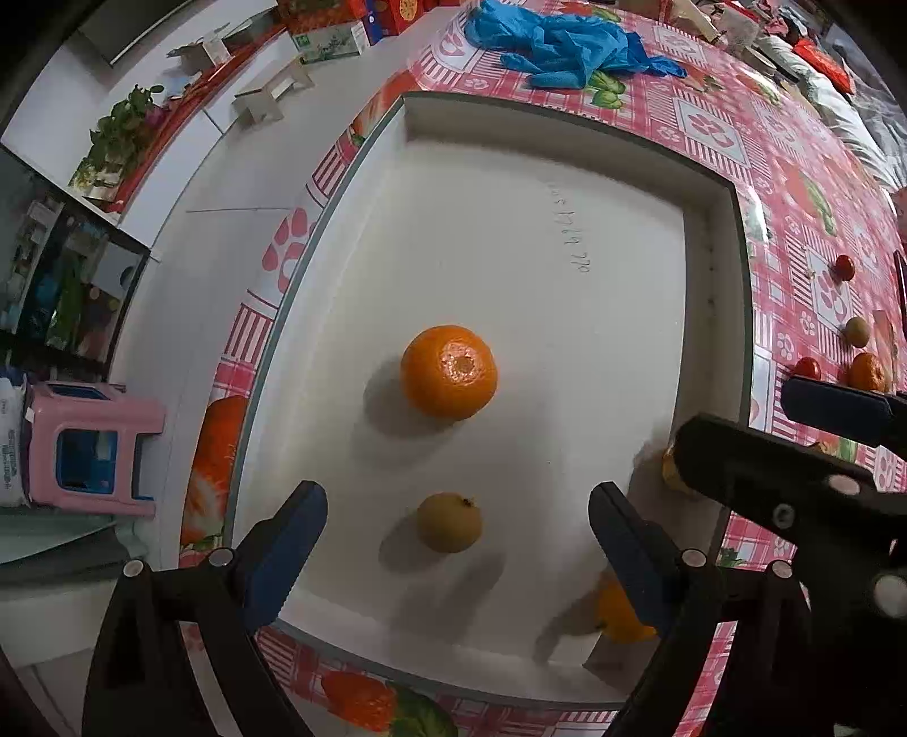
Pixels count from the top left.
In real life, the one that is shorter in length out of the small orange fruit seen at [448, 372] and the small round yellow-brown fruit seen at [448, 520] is the small round yellow-brown fruit.
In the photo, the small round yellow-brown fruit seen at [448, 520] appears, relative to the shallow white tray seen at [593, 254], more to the left.
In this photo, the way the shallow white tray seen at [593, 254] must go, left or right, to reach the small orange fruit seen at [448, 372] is left.
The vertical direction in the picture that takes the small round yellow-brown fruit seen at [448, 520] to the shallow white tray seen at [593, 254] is up.
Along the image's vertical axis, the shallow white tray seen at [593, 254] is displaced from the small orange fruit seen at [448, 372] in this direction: up.
